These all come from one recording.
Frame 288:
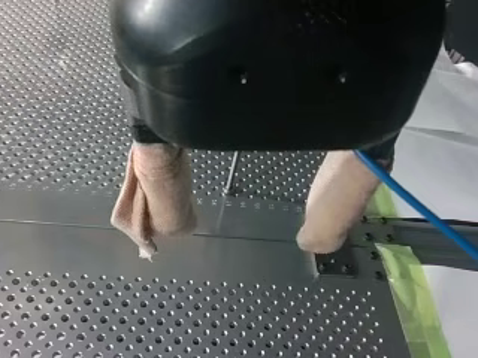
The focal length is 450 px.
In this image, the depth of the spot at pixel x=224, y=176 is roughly 64.9cm.
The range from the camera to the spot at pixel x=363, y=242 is 61.3cm.
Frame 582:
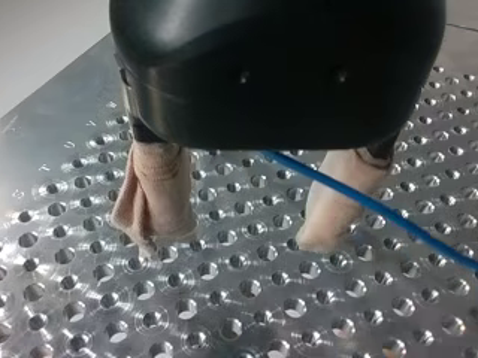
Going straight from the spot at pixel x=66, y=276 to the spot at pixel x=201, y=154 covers 9.5cm.
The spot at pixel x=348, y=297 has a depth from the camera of 19.2cm.
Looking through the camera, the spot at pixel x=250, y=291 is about 19.2cm away.
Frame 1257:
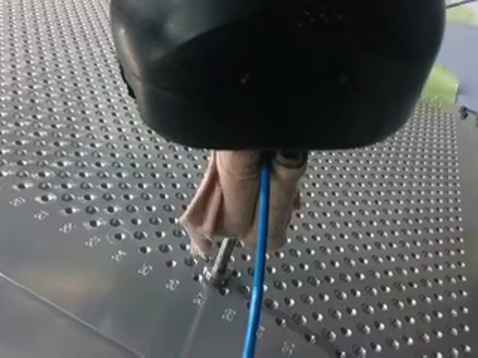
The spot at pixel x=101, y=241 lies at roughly 29.4cm from the camera.
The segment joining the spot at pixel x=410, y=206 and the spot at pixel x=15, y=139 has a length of 36.3cm.
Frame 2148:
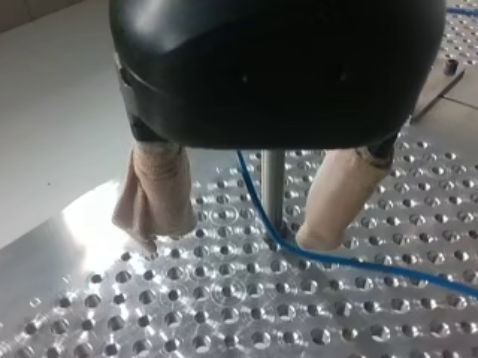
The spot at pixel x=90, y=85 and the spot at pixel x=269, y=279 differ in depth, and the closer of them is the spot at pixel x=269, y=279.
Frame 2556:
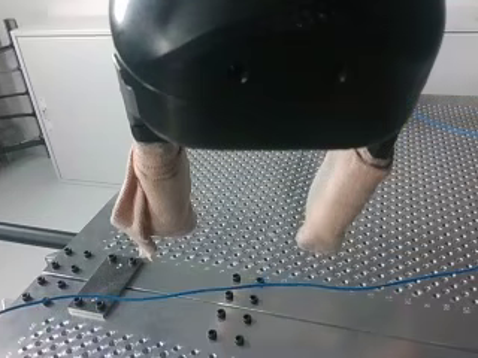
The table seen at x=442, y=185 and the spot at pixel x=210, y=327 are 43.9cm apart.
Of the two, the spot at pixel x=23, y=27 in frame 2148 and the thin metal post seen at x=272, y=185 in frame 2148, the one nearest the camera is the thin metal post seen at x=272, y=185 in frame 2148.
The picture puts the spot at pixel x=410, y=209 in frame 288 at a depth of 66.9cm.
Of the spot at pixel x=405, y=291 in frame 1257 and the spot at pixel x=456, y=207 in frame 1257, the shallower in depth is the spot at pixel x=405, y=291 in frame 1257.
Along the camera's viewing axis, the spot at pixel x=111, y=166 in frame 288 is 62.5cm out.
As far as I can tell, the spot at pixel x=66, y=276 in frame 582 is 19.2cm from the camera.
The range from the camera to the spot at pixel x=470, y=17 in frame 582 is 36.6cm.
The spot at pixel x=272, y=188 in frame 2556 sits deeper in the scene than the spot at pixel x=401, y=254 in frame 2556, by 15.5cm.
